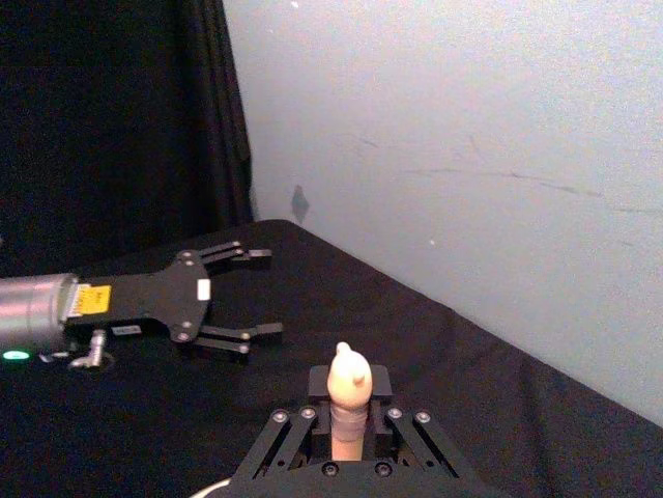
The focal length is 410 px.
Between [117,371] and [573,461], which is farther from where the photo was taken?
[117,371]

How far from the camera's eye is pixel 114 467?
0.320 m

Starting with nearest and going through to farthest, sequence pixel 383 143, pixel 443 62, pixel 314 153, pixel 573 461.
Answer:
pixel 573 461
pixel 443 62
pixel 383 143
pixel 314 153

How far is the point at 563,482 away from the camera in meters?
0.291

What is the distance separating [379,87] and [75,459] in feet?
1.603

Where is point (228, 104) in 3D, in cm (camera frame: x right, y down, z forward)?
(-20.9, -30.0, 84.2)

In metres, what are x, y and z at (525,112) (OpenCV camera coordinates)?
(0.174, -0.121, 0.358)

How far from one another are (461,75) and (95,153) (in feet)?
2.258

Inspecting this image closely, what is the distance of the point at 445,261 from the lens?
0.491 metres

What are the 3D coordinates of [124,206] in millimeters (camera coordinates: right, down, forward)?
(-419, -87, 833)

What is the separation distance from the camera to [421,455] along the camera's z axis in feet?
0.380

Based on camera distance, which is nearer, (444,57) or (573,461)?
(573,461)

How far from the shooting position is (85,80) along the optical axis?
732 mm

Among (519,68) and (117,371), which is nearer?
(519,68)

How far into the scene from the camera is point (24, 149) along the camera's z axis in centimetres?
71.3

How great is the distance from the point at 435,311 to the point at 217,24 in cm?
69.2

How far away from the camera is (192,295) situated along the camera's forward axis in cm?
30.0

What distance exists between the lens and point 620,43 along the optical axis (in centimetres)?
28.6

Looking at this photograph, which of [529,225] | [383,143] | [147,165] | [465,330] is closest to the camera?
[529,225]

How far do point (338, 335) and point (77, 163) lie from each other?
62.5cm

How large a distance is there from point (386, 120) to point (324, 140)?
15.1 centimetres

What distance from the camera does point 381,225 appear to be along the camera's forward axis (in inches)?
22.72

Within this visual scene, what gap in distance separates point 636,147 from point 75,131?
33.04 inches
